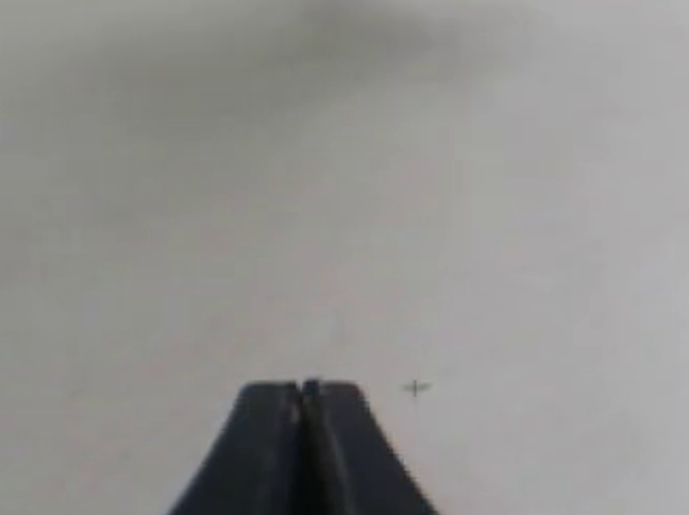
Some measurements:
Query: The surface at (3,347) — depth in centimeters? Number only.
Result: 35.9
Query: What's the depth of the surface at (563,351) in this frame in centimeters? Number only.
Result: 41.0
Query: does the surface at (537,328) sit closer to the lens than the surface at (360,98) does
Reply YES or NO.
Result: YES
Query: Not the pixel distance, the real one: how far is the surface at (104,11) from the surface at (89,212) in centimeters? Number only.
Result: 12.5
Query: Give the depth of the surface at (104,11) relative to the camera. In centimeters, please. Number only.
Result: 48.0
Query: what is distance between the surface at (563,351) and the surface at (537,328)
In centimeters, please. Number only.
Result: 1.3
